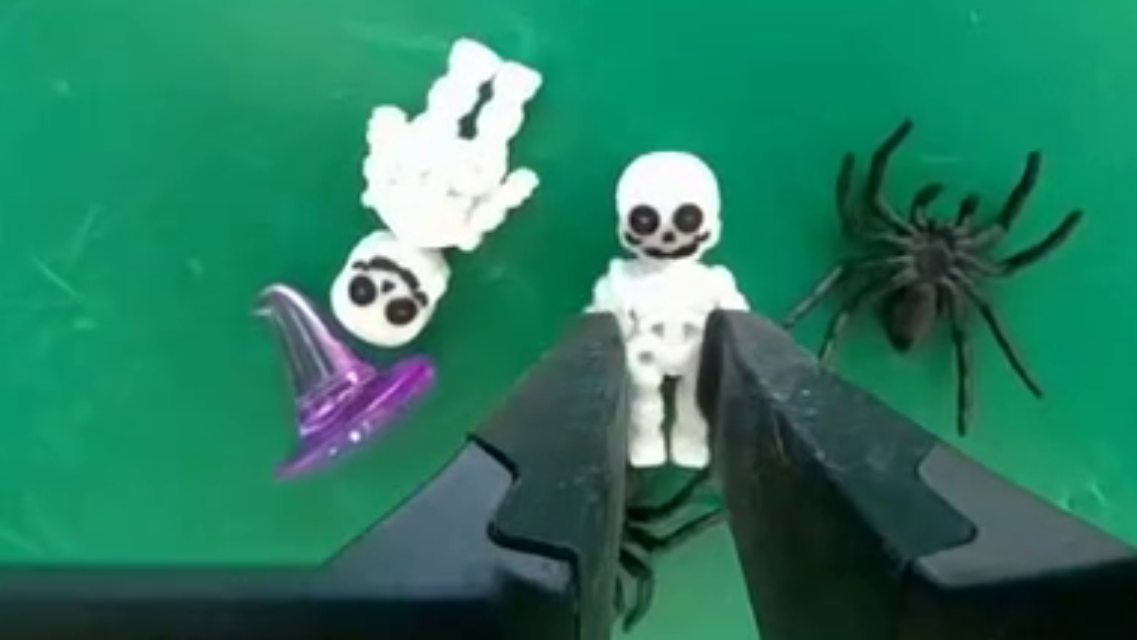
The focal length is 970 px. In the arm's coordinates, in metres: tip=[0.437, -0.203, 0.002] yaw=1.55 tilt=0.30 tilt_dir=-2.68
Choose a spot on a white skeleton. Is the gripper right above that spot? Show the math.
White skeleton: at (665, 284)
Spot straight below the gripper: (688, 370)
Gap right in the picture: about -0.002 m
Gap up in the picture: about 0.010 m
Picture right, in the arm's axes = (cos(yaw), sin(yaw)) = (cos(1.55), sin(1.55)) = (0.021, 1.000)
Picture up, in the arm's axes = (-sin(yaw), cos(yaw)) = (-1.000, 0.021)
Move = gap right * picture right + gap up * picture up = -0.002 * (0.021, 1.000) + 0.010 * (-1.000, 0.021) = (-0.010, -0.002) m
Goal = tip + move = (0.437, -0.203) + (-0.010, -0.002) = (0.427, -0.205) m
Distance to move = sqrt((-0.010)^2 + (-0.002)^2) = 0.010 m
Lined up (within 0.02 m)? 0.010 < 0.02, so yes
